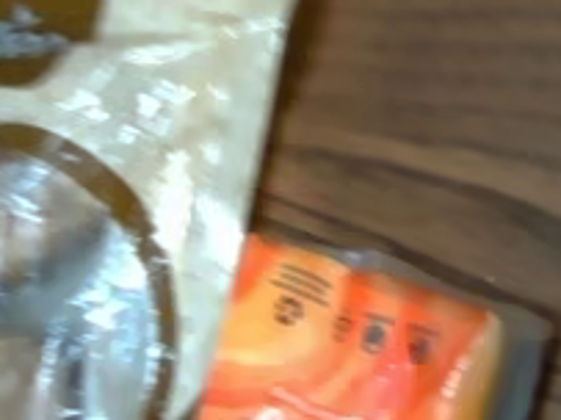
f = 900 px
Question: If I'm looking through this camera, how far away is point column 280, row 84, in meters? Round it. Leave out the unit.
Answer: 0.19

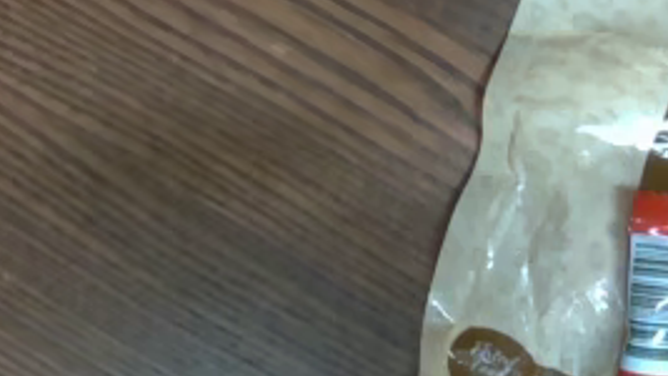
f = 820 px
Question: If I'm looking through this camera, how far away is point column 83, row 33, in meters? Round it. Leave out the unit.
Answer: 0.23

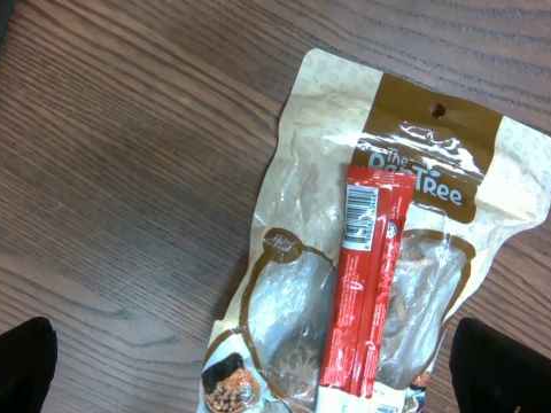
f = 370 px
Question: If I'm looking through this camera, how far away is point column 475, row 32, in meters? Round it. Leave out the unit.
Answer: 0.21

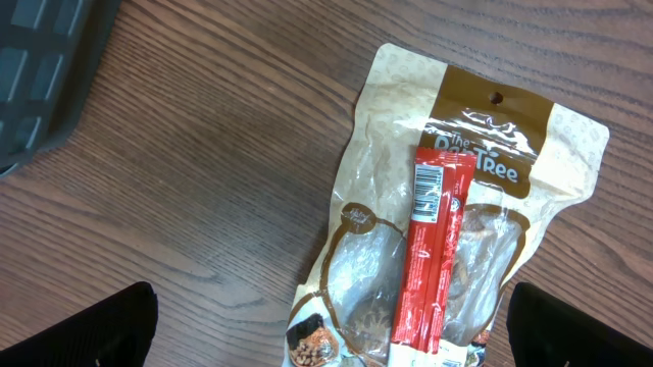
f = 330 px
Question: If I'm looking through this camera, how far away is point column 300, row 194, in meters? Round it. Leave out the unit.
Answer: 0.23

